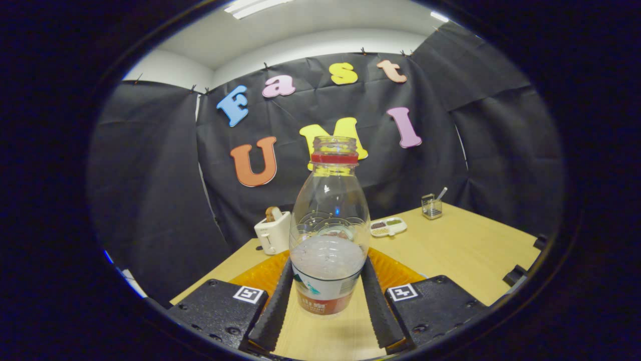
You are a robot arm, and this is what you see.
(1) Tell which is farther away: pixel (268, 297) or the small white tray at (388, 226).
1: the small white tray at (388, 226)
2: pixel (268, 297)
Solution: 1
(2) How much depth separates pixel (332, 202) from the white toaster at (273, 232)?
1: 532 mm
2: 244 mm
3: 786 mm
4: 360 mm
Solution: 1
(3) What's the depth to pixel (404, 127)?
1: 1225 mm
2: 859 mm
Solution: 2
(4) I'd like the distance from the camera to pixel (258, 246).
1: 756 mm
2: 1150 mm
Solution: 1
(5) So how far away from us is pixel (233, 235) in this picture?
1: 8100 mm
2: 922 mm
3: 1903 mm
4: 3926 mm
Solution: 2
(6) Depth to pixel (253, 170), please.
1: 918 mm
2: 1789 mm
3: 3485 mm
Solution: 1
